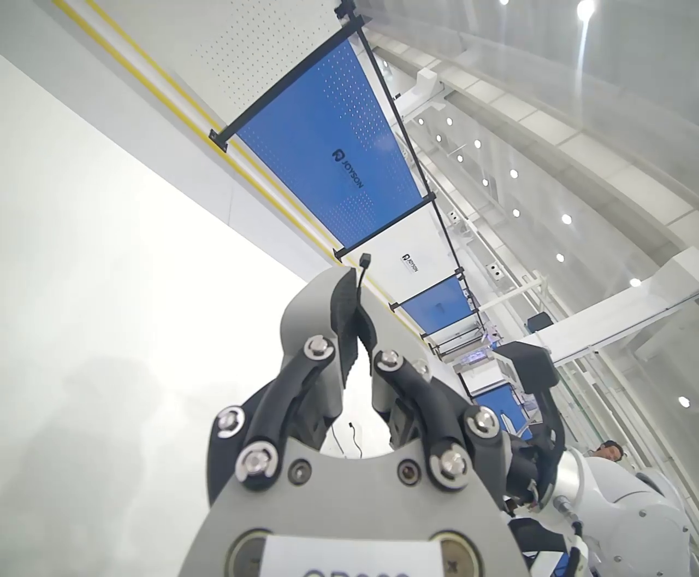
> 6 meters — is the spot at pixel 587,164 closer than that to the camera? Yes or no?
Yes
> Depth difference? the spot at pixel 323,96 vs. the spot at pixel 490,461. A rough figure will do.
Close to 1.7 meters.
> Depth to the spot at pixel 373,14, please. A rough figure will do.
That's 5.6 meters.
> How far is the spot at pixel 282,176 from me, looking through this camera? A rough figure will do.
The depth is 2.1 meters.
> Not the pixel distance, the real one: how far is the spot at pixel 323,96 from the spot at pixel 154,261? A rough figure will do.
The distance is about 2.0 meters.
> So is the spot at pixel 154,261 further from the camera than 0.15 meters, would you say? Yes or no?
Yes
